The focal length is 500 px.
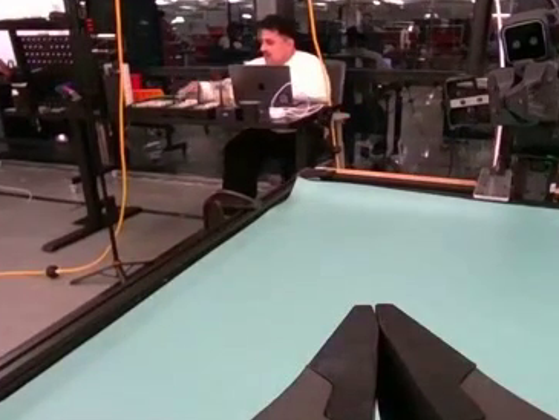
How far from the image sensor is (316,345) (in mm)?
414

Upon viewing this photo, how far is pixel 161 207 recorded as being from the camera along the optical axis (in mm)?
3495

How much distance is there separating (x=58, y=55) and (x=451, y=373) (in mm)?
2620

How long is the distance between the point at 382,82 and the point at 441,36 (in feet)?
1.702

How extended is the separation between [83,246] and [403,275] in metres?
2.683

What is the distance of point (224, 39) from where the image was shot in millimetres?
3680

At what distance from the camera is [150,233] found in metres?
3.032

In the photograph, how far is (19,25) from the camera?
2389mm

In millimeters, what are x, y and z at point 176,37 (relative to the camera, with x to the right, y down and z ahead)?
(-738, -1254, 3776)

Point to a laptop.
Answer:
(259,83)

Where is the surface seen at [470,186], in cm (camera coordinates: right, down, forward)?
(30.6, -3.8, 77.1)

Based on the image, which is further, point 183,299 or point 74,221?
point 74,221

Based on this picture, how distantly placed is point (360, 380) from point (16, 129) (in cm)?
491.0

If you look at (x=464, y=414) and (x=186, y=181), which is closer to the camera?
(x=464, y=414)

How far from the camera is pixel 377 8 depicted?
342.9cm

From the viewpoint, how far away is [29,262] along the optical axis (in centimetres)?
271.8

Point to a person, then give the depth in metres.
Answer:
[288,71], 2.443 metres

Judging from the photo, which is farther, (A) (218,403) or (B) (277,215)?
(B) (277,215)

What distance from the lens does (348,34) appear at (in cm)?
352.0
